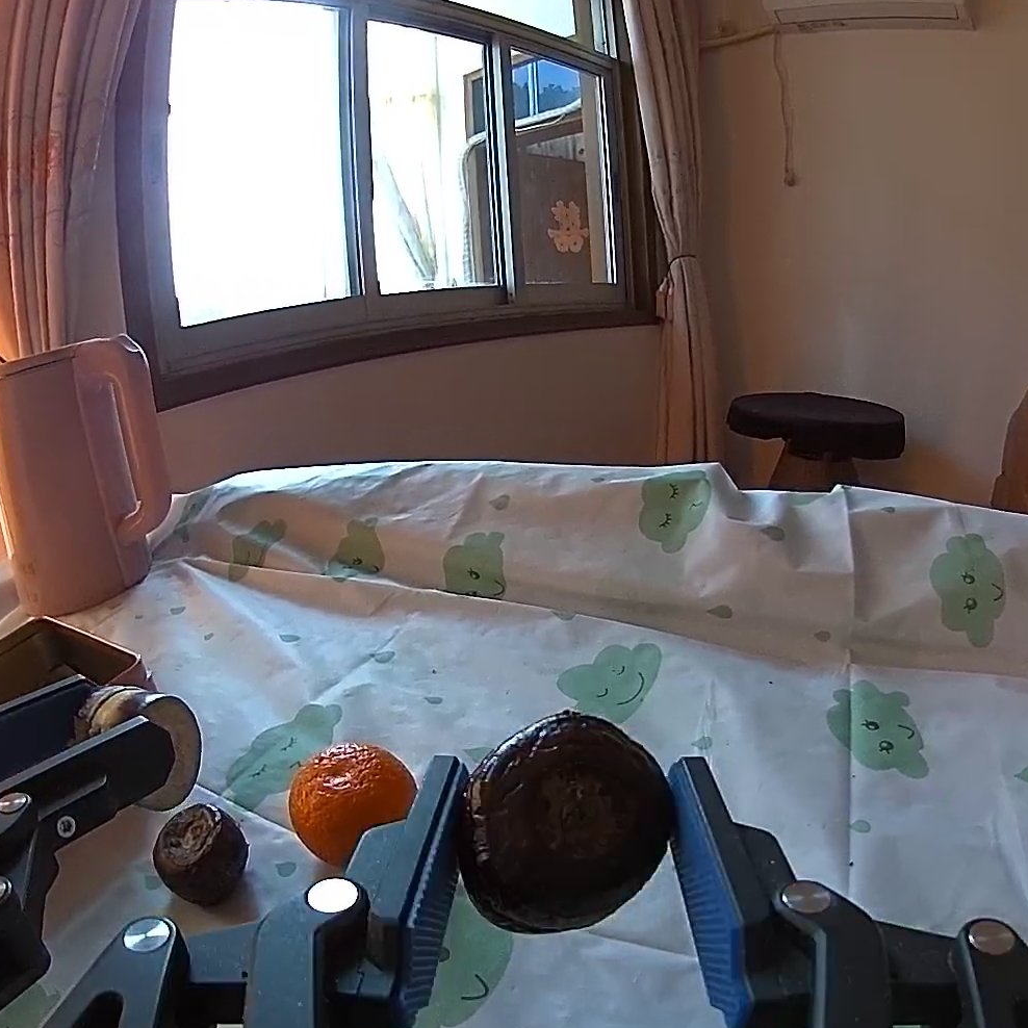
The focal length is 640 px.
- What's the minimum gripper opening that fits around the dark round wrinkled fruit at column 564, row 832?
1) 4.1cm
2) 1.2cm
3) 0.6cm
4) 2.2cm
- 1)
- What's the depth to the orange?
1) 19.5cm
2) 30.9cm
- 1)
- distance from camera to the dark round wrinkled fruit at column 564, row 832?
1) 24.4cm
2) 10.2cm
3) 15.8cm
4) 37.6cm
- 2)
